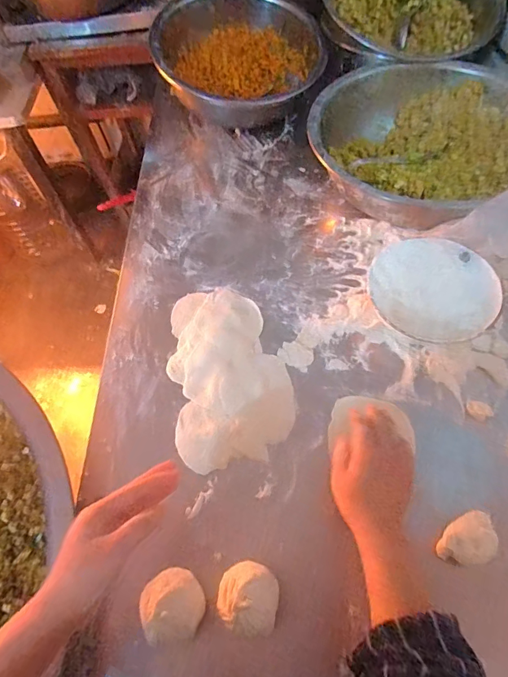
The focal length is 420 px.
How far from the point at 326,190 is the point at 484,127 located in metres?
0.283

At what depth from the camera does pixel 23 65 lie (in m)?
1.152

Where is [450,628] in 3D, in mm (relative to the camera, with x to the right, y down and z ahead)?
(158, 233, 347)

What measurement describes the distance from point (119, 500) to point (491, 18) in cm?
108.0

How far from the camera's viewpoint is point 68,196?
1.672m

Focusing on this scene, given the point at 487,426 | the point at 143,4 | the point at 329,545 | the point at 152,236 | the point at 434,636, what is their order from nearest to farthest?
1. the point at 434,636
2. the point at 329,545
3. the point at 487,426
4. the point at 152,236
5. the point at 143,4

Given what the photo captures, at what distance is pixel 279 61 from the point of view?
0.947m

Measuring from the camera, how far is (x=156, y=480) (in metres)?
0.403

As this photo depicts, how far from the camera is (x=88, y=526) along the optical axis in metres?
0.356

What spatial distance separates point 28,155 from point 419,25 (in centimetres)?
133.9

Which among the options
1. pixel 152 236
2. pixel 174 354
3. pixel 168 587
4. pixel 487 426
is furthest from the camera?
pixel 152 236

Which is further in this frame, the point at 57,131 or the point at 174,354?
the point at 57,131

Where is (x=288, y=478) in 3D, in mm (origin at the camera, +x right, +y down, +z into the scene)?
(44, 176, 535)

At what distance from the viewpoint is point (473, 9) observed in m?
0.857

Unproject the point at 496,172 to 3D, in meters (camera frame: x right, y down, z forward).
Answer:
(0.390, -0.267, 0.673)

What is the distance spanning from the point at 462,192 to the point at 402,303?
0.668ft

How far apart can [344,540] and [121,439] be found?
0.311 metres

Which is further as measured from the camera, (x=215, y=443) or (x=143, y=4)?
(x=143, y=4)

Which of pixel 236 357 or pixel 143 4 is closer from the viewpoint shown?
pixel 236 357

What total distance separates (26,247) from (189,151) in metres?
1.087

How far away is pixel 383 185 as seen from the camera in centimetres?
67.6

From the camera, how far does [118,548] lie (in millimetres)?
349

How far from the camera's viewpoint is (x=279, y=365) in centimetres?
60.3
